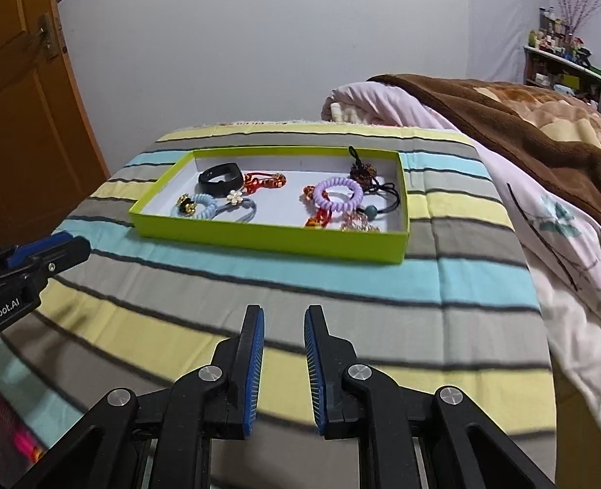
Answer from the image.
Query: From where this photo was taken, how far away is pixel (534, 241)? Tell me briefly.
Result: It's 14.0 inches away.
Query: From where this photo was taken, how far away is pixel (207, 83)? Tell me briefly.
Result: It's 46.3 inches away.
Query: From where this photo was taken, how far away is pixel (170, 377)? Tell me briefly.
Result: It's 7.2 inches away.
